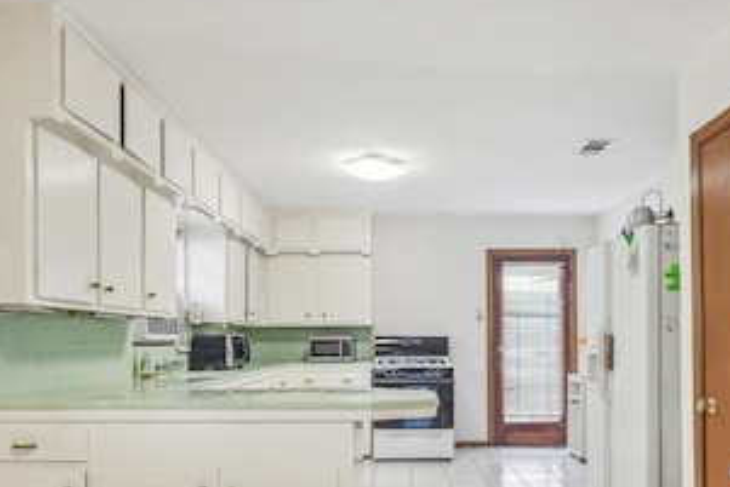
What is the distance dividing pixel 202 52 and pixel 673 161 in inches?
133

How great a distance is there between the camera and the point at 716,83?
270 centimetres

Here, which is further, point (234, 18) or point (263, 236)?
point (263, 236)

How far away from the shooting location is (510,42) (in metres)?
2.87

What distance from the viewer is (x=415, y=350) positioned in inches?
248

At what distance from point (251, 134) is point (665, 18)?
243 cm

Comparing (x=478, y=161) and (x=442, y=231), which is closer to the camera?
(x=478, y=161)

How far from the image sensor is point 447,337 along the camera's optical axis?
21.0 feet

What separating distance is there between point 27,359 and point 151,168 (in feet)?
3.67

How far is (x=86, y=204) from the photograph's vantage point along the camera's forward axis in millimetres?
2959

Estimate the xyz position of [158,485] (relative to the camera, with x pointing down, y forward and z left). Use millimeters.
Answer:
(944, 2411, 788)

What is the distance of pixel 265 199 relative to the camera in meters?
5.94

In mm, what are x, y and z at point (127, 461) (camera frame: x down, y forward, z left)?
(856, 2444, 911)

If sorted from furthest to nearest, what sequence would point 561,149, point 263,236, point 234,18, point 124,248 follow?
point 263,236 > point 561,149 > point 124,248 > point 234,18

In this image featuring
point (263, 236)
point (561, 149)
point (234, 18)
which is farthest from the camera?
point (263, 236)

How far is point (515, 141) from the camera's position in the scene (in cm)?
420

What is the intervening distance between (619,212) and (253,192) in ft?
11.0

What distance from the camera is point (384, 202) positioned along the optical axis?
19.8 feet

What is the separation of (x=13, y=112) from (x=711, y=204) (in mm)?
2807

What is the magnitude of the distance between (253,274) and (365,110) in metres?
2.52

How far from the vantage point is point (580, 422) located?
18.5ft

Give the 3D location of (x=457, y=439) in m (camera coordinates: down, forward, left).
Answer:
(2.06, 6.33, -0.97)

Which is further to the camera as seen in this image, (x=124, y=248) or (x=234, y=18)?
(x=124, y=248)
